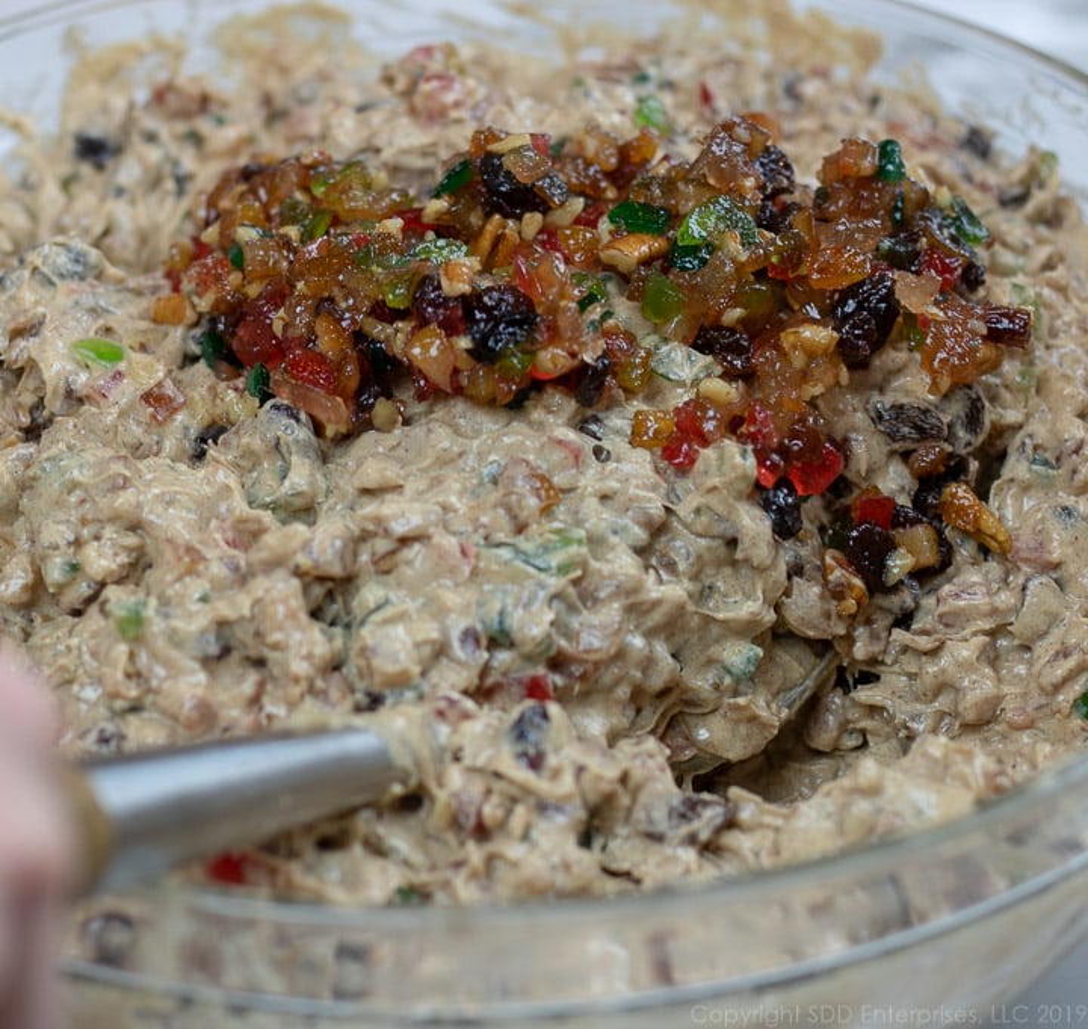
Is it the nut piece at (633, 251) or the metal spoon handle at (218, 798) that's farther from the camera?
nut piece
Give me the depth of the chopped candied fruit pile. [cm] Number only.
36.1
3 centimeters wide hole, the metal spoon handle at (218, 798) pass or not
yes
Edge to edge, how wide is the dark raisin at (865, 318)? [cm] Number only.
1.1
How wide must the gripper open to fit around the green candied fruit at (718, 224)? [cm] Number only.
0.8
Edge to edge, how wide is the nut piece at (633, 251)? [cm] Number only.
0.6
Give the true size of the dark raisin at (865, 318) along its longest axis. [cm] Number only.
1.7
